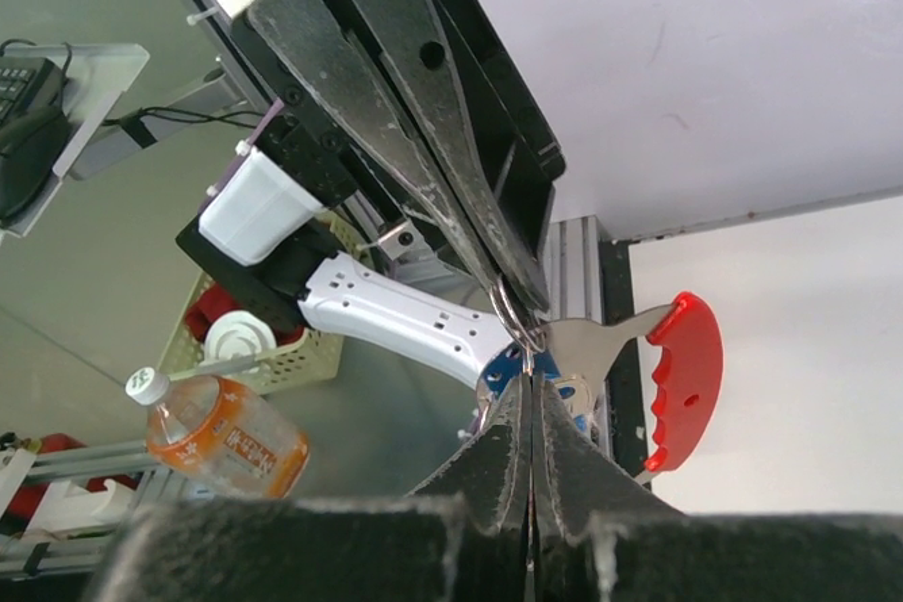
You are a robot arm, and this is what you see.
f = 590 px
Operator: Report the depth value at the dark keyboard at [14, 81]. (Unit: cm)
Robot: 49.3 cm
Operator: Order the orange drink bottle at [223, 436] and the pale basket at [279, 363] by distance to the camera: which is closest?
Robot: the orange drink bottle
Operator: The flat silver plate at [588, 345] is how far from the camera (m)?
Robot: 0.161 m
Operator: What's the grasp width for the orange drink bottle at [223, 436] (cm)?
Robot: 9.4 cm
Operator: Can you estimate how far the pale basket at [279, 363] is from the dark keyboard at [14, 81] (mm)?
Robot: 351 mm
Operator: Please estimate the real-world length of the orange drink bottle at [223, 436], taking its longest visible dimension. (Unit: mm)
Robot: 194 mm
